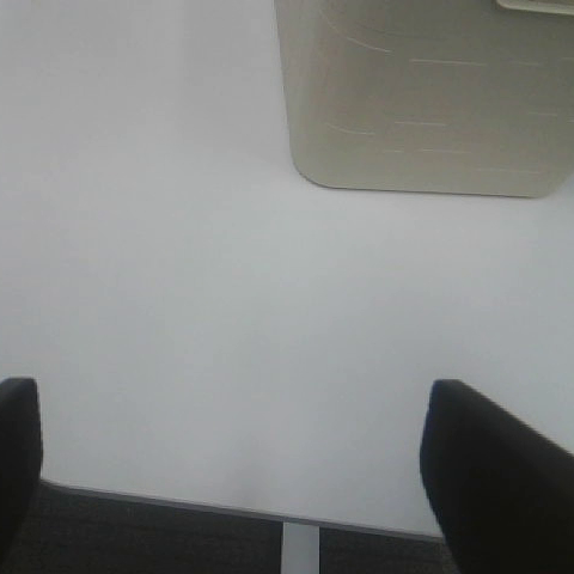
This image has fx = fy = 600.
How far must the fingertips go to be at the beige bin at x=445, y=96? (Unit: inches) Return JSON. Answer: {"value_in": 12.2}
